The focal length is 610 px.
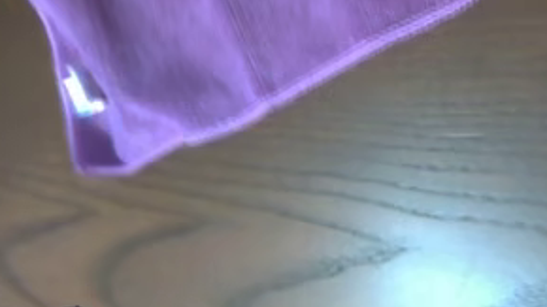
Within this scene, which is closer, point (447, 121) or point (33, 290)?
point (447, 121)

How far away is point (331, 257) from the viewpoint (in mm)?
274

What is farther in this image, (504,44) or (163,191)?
(163,191)

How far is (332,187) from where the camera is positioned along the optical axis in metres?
0.267

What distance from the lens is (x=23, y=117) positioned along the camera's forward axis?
39.0cm

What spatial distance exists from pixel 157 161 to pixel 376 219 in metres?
0.126

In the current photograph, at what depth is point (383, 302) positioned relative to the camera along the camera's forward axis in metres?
0.261

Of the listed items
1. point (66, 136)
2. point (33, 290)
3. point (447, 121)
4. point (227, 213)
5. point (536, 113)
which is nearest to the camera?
point (536, 113)

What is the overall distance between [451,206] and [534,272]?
0.132 ft

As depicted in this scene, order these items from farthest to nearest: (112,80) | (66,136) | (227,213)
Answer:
(66,136)
(112,80)
(227,213)

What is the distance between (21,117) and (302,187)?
19.8cm

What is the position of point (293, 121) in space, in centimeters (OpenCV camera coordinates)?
(1.0, -1.4, 27.4)

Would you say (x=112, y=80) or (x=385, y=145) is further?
(x=112, y=80)

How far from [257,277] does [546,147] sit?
6.01 inches

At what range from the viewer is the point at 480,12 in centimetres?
21.6

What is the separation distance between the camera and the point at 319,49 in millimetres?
258

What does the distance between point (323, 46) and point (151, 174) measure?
125mm

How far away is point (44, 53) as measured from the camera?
36.9cm

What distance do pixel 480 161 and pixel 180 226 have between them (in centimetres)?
16.5

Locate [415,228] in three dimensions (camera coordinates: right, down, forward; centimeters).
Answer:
(5.9, 3.1, 24.6)

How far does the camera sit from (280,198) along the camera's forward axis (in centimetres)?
28.5

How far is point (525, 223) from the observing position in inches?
8.58

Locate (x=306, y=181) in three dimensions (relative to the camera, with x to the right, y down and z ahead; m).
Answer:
(0.016, 0.013, 0.275)
